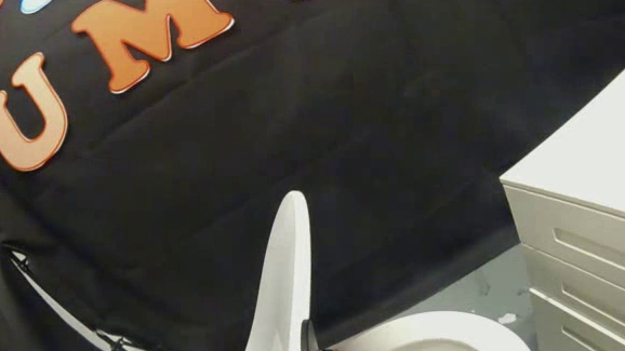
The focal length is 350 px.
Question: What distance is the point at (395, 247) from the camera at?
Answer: 112.4 cm.

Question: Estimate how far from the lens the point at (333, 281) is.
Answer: 111.9 cm.

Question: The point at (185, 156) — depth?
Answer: 90.8 cm.

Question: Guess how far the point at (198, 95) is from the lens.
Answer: 87.2 cm.

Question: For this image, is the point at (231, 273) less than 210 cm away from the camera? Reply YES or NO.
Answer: YES.

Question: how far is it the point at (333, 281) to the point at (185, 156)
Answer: 65.5 cm.

